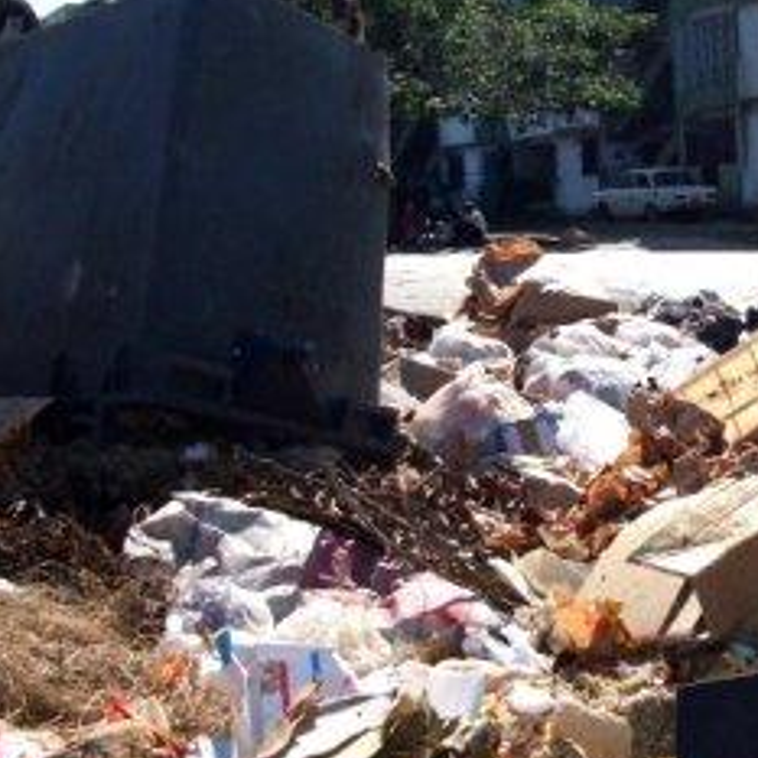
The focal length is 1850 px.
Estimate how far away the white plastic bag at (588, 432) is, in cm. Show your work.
Endpoints: (559, 406), (628, 448)
Actual size ~ 26.8 cm
Size in the image = sqrt((628 - 559)**2 + (448 - 406)**2) = 81 px
Depth = focal length * actual size / size in the image = 1850 * 26.8 / 81 = 612.1 cm
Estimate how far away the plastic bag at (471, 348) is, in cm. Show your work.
Endpoints: (433, 335), (514, 363)
Actual size ~ 36.0 cm
Size in the image = sqrt((514 - 433)**2 + (363 - 335)**2) = 86 px
Depth = focal length * actual size / size in the image = 1850 * 36.0 / 86 = 774.4 cm
